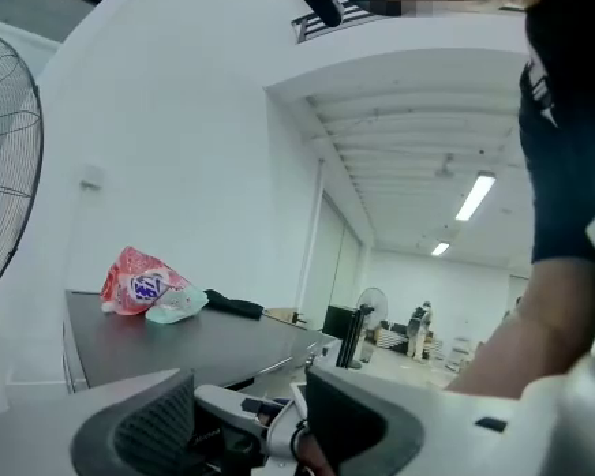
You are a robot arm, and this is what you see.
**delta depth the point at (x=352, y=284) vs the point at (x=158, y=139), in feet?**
Around 13.5ft.

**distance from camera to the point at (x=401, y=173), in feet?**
Around 9.1ft.

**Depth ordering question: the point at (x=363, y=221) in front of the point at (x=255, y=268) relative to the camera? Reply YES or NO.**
NO.

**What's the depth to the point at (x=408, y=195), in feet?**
Around 10.6ft.

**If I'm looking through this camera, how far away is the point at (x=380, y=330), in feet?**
Around 15.5ft.

